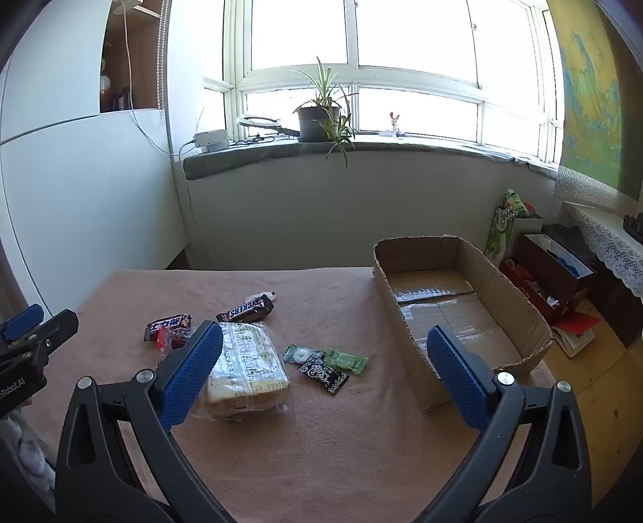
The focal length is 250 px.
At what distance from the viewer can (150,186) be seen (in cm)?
60.9

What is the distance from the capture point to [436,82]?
1.150 meters

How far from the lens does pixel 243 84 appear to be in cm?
117.2

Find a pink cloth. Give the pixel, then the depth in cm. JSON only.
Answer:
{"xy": [314, 443], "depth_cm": 17.6}

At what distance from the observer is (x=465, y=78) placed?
3.694 ft

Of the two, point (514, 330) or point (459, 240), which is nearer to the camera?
point (514, 330)

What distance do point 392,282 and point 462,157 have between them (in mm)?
603

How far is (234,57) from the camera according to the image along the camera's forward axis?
107.1 centimetres

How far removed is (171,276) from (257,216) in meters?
0.411

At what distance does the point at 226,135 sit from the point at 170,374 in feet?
2.941

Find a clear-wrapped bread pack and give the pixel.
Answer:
(246, 364)

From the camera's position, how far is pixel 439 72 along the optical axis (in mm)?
1134

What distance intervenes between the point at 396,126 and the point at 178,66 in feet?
3.769

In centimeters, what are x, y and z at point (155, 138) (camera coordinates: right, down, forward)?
(-53.4, -36.9, 59.7)

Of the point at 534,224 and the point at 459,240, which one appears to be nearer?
the point at 459,240

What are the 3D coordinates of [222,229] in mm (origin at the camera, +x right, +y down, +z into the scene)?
(-347, -84, 813)

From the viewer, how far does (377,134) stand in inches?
50.15

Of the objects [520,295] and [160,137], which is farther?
[160,137]

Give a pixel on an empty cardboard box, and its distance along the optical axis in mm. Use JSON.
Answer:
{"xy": [454, 306], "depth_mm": 321}

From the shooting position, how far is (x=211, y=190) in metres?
0.750

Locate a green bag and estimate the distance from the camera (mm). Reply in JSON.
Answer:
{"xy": [506, 225], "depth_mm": 707}
